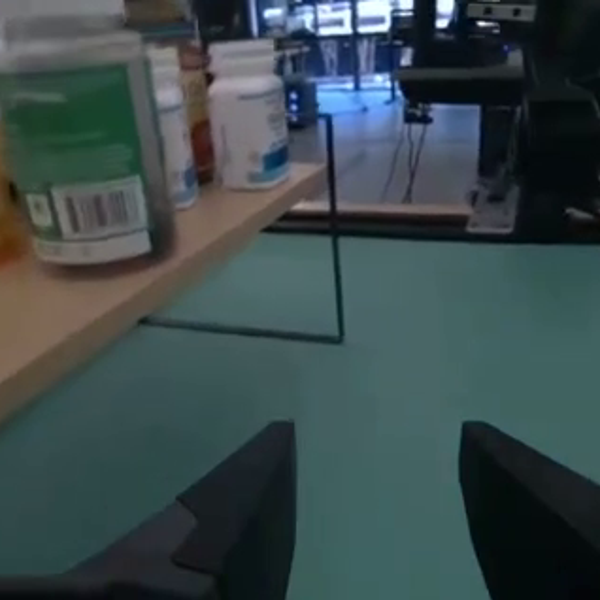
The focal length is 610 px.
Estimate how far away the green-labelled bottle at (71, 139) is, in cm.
23.5
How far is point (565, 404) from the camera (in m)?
0.393
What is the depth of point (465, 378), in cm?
43.2
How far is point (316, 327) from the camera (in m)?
0.530
